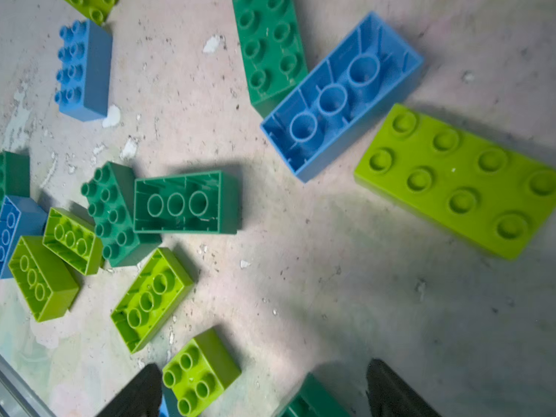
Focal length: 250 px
Switching sharp focus from the lime brick @ [471, 184] to the small blue brick @ [22, 217], should the focus distance move nearer or farther?
A. nearer B. farther
B
Were the wrist camera rolled upside down about its lens axis, would the lime brick @ [471, 184] show up to the right or left of the small blue brick @ [22, 217]?
A. right B. left
B
An instruction says 'move ___ from the lime brick @ [471, 184] to reach the small blue brick @ [22, 217]' in the camera's view. Which word would make it wrong, left or right?
A. left B. right
B
Suppose a cable pulls the small blue brick @ [22, 217] and the lime brick @ [471, 184] toward the lens at the same speed. Does the lime brick @ [471, 184] arrive first?
A. no B. yes
B
